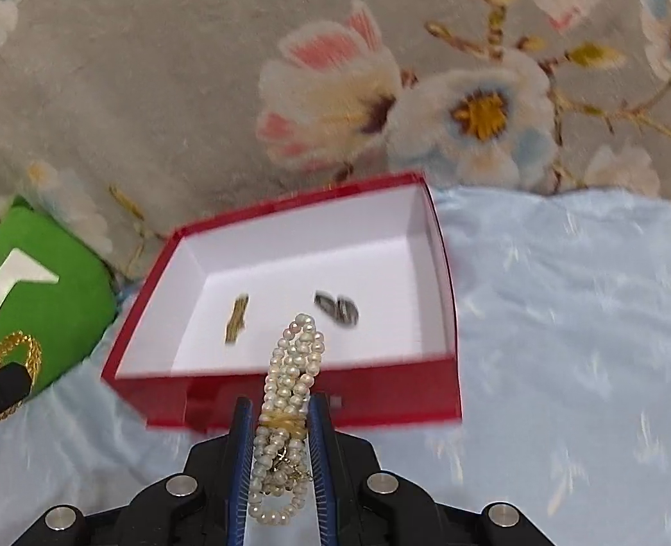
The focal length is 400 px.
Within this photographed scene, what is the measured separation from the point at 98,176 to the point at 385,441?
1.592ft

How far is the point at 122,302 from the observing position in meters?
0.598

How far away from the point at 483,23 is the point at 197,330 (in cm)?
48.7

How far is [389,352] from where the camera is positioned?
378mm

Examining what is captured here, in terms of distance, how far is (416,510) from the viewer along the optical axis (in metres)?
0.063

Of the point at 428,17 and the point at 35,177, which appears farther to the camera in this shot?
the point at 35,177

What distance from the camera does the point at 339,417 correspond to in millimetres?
323

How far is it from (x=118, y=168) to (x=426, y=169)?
399 millimetres

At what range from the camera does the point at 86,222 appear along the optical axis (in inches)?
20.48

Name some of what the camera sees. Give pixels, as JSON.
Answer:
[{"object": "pearl bracelet", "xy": [286, 393]}]

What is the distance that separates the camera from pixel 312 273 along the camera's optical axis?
495 millimetres

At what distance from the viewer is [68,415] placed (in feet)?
1.342

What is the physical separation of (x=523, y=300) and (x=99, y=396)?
513 millimetres

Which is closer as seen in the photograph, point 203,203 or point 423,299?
point 423,299

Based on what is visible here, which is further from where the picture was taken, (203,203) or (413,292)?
(203,203)

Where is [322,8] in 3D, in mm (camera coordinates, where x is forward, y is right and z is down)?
(332, -4, -264)

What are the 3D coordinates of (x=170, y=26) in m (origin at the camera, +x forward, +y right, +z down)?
(0.339, -0.164, -0.270)

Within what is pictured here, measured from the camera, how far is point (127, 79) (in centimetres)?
38.0
